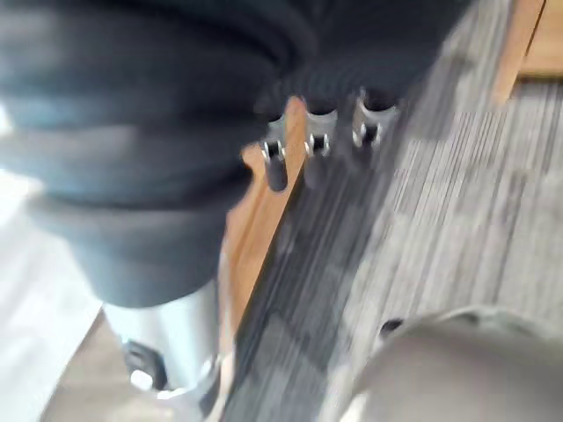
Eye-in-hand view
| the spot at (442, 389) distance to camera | 0.110 m |
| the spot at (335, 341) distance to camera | 0.578 m |
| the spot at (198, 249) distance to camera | 0.099 m |
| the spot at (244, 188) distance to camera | 0.107 m |
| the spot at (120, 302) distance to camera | 0.121 m |
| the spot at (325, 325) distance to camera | 0.595 m |
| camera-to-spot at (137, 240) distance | 0.079 m |
